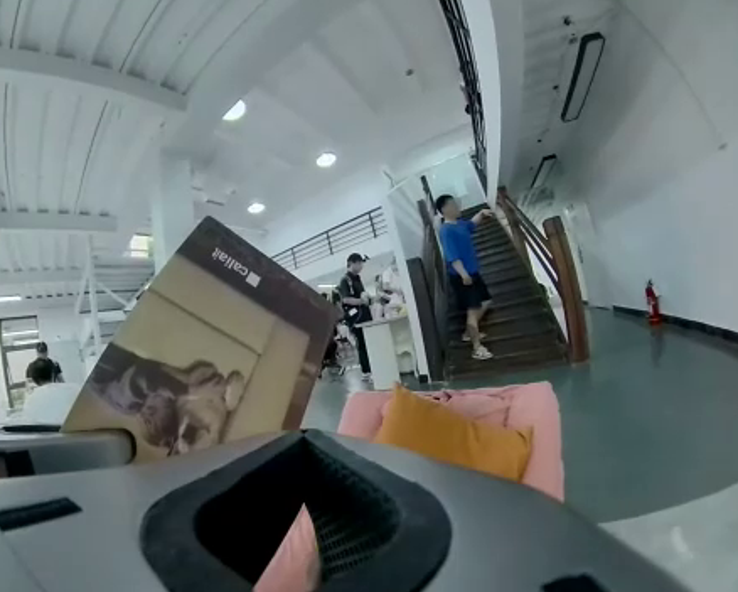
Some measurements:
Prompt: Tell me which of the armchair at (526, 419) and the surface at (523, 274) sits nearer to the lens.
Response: The armchair at (526, 419)

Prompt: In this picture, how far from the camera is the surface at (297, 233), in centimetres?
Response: 784.9 cm

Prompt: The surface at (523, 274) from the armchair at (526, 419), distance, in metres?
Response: 3.365 m

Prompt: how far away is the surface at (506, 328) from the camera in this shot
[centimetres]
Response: 284.7 cm

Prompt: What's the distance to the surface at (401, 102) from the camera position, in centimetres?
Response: 528.8 cm

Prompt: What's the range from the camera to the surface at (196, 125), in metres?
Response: 1.293 m

